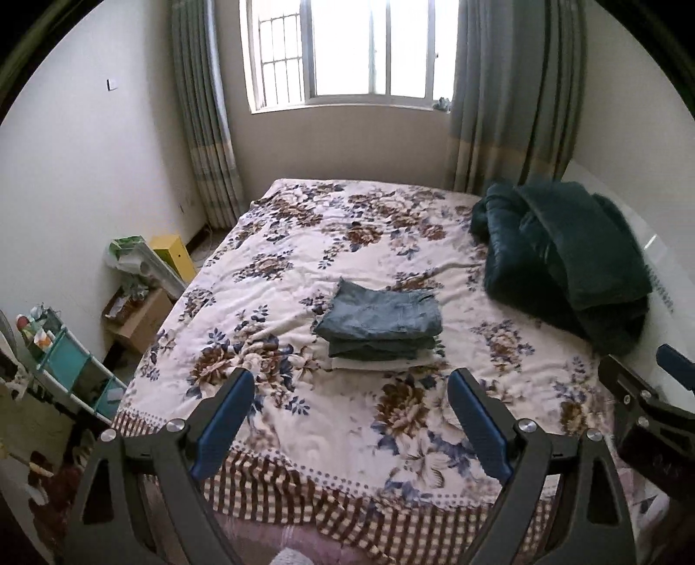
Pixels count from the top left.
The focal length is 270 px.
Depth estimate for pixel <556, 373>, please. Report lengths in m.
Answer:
It's 0.655 meters away.
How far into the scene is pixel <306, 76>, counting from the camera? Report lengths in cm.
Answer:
About 134.1 centimeters.
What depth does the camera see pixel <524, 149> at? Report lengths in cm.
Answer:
Around 122.8 centimeters.
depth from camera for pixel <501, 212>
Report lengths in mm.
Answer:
Approximately 950 millimeters.
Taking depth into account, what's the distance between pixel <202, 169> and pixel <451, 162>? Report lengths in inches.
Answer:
That's roughly 72.1 inches.
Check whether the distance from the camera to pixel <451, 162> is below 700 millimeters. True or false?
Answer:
false
